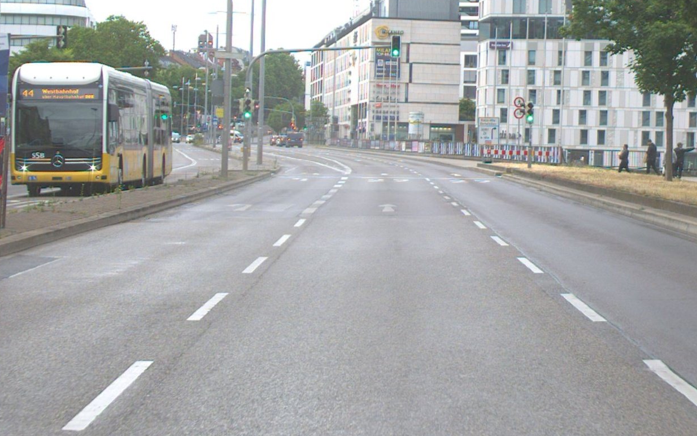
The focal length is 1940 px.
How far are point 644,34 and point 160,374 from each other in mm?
56400

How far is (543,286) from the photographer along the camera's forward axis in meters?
21.1

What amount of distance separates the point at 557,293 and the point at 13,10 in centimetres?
1063

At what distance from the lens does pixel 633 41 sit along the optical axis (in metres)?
66.5

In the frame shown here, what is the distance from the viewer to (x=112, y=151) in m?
50.2

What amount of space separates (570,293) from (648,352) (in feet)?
19.0

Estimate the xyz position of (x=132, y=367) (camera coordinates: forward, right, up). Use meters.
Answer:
(13.22, -1.46, -1.01)

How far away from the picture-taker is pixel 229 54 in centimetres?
6707

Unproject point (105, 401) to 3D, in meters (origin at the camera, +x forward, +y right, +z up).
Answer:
(11.40, -1.42, -1.06)

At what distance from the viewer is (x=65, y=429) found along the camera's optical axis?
34.3ft

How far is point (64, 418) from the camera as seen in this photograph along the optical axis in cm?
1076

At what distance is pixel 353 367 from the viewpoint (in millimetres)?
13407

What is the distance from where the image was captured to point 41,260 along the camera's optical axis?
24742 millimetres

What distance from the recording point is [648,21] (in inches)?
2540

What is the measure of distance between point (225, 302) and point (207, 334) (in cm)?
325

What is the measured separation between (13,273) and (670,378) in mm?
11290

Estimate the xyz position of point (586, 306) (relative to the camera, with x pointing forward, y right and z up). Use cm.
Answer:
(1866, 230, -85)
